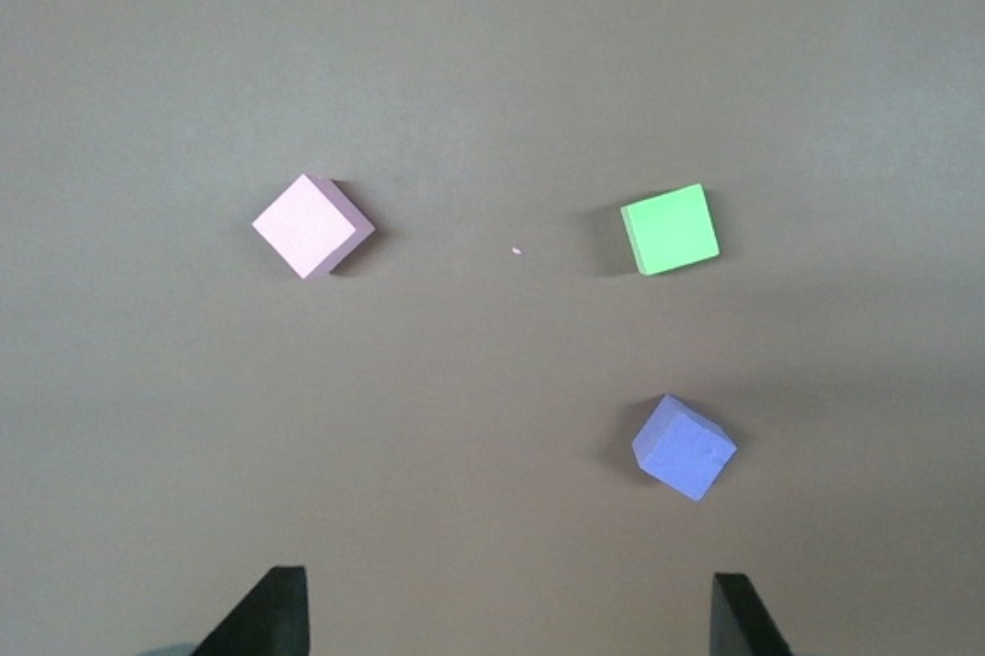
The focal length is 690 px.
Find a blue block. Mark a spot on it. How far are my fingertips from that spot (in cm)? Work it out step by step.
Where the fingertips would meet: at (510, 608), depth ≈ 16.4 cm
Blue block: at (683, 448), depth ≈ 57.9 cm
Forward = object depth − fingertip depth = 57.9 − 16.4 = 41.5 cm
Right of the fingertips ≈ 12.0 cm
Down from the fingertips ≈ 2.2 cm
Total distance = √(forward² + right² + down²) = √(41.5² + 12.0² + 2.2²) = 43.3 cm
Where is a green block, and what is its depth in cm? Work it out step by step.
Pixel: (672, 236)
Opposite edges: (630, 242), (710, 219)
Apparent span = √((710 − 630)² + (242 − 219)²) = 83 px
True span ≈ 6.6 cm
Distance from the camera = focal length × true span ÷ apparent span = 690 × 6.6 ÷ 83 = 54.9 cm
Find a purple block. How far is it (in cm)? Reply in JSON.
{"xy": [310, 225], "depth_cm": 54.5}
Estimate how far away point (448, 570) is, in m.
0.674
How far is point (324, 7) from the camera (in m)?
0.572
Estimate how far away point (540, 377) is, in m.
0.635
